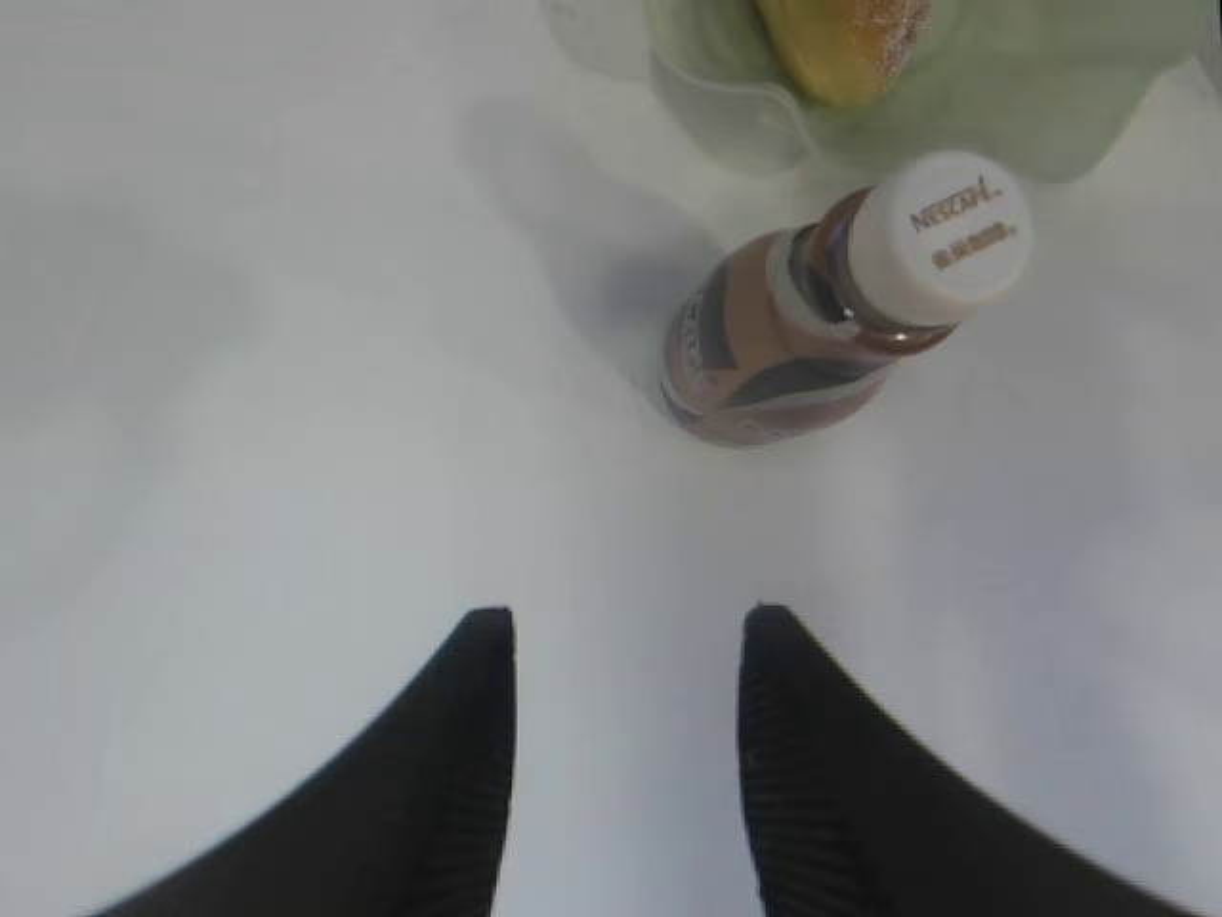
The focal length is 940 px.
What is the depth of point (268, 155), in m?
0.329
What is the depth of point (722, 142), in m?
0.356
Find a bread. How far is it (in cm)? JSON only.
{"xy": [842, 48], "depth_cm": 31.3}
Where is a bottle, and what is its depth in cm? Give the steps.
Pixel: (791, 335)
Edge pixels: (809, 226), (884, 379)
Span in the image = sqrt((884 - 809)^2 + (379 - 226)^2) = 170 px
Actual span ≈ 4.3 cm
Distance from the camera = focal length * actual span / span in the image = 940 * 4.3 / 170 = 23.8 cm
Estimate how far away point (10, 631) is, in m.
0.298
